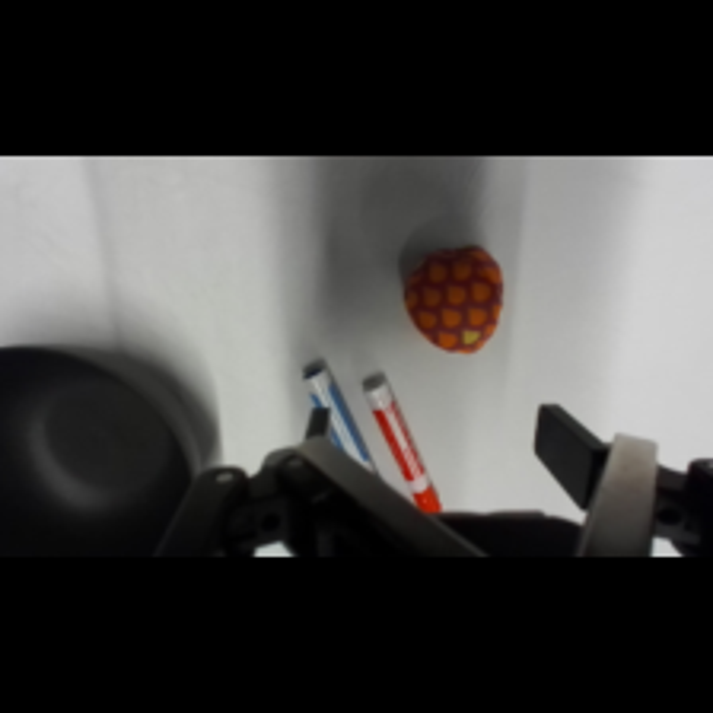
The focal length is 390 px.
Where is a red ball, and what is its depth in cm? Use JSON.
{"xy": [453, 297], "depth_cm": 21.8}
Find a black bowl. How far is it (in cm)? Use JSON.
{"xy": [87, 453], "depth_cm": 28.9}
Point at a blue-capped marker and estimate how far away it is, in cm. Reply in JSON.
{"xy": [338, 418], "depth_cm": 27.7}
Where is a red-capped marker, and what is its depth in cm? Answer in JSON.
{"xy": [399, 447], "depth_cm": 28.4}
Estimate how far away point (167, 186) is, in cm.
24.7
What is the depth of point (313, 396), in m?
0.274
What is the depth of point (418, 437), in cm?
29.8
